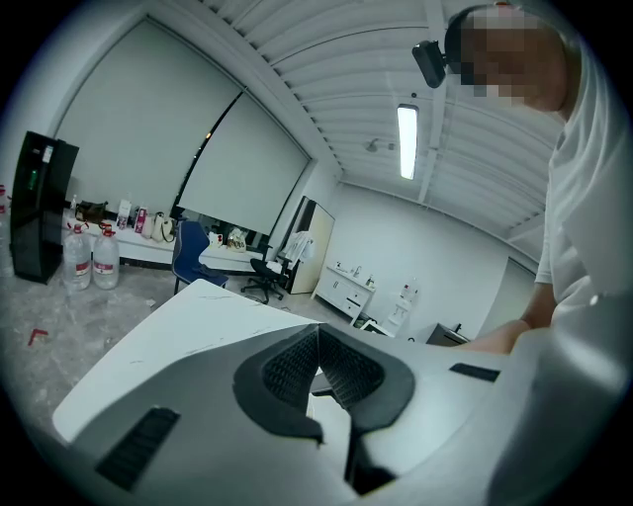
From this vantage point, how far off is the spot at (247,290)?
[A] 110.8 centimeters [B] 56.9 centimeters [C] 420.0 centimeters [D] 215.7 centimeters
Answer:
[D]
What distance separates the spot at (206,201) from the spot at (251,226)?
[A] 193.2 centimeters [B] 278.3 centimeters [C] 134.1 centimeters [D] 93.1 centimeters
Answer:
[D]
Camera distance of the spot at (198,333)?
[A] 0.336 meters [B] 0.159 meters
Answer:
[A]
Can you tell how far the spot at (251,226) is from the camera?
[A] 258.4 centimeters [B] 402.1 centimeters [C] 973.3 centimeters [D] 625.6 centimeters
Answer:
[A]
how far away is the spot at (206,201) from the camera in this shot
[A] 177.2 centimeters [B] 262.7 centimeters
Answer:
[A]
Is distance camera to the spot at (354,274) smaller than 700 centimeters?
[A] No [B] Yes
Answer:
[B]
